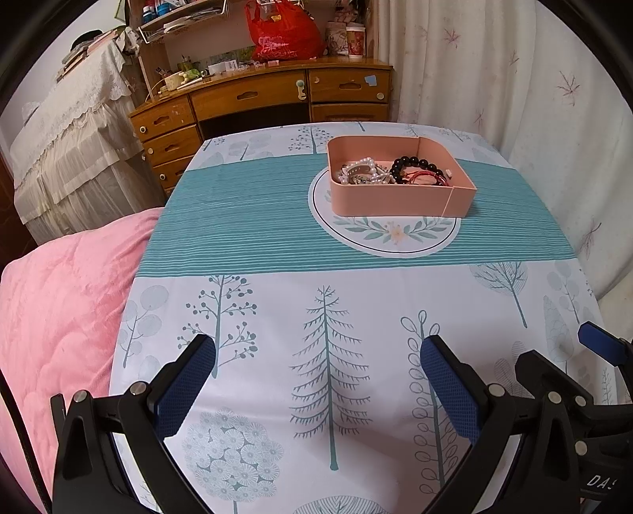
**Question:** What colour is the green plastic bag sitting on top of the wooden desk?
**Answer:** Red

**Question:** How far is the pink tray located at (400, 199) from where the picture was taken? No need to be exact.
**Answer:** The camera is 25 cm from the pink tray located at (400, 199).

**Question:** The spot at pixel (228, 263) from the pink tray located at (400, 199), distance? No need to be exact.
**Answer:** 20 cm or so.

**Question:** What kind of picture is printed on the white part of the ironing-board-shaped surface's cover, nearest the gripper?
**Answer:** trees and plants

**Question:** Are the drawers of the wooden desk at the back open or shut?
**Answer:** The drawers are shut.

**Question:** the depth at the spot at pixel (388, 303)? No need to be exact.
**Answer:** The camera is 21 cm from the spot at pixel (388, 303).

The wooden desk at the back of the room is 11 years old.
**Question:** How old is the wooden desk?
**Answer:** The wooden desk is 11 years old.

